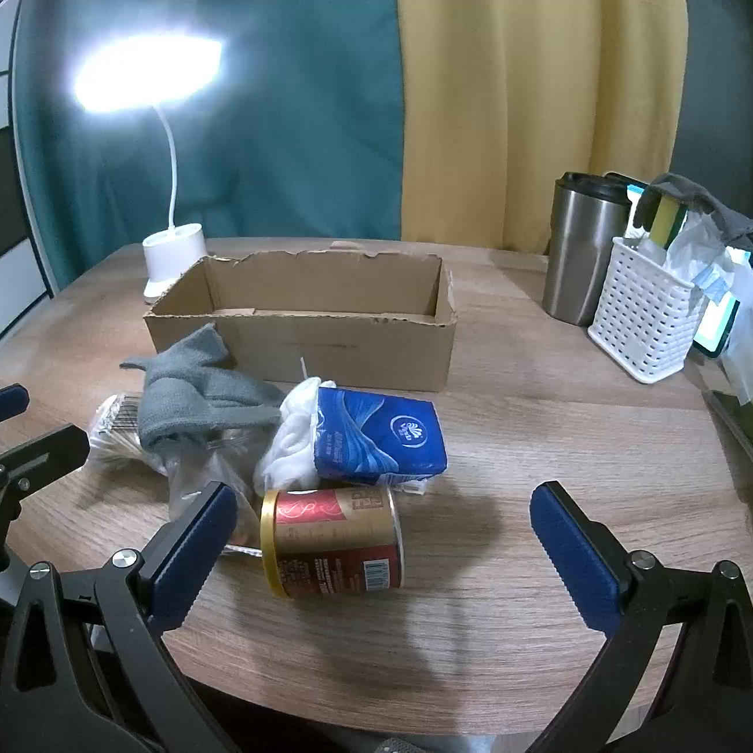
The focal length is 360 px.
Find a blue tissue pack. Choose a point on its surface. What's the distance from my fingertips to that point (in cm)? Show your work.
Where the fingertips would meet: pixel (388, 478), depth ≈ 12.9 cm
Blue tissue pack: pixel (379, 437), depth ≈ 19.5 cm
Forward = object depth - fingertip depth = 19.5 - 12.9 = 6.6 cm
Right of the fingertips ≈ -0.5 cm
Down from the fingertips ≈ -0.5 cm
Total distance = √(forward² + right² + down²) = √(6.6² + (-0.5)² + (-0.5)²) = 6.6 cm
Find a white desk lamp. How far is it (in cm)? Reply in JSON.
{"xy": [170, 264], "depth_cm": 41.3}
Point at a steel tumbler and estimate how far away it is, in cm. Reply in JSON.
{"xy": [581, 249], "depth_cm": 31.1}
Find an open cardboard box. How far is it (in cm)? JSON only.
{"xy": [306, 324], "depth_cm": 24.0}
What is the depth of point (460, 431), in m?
0.255
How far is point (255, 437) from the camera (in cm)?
20.9
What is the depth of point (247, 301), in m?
0.360
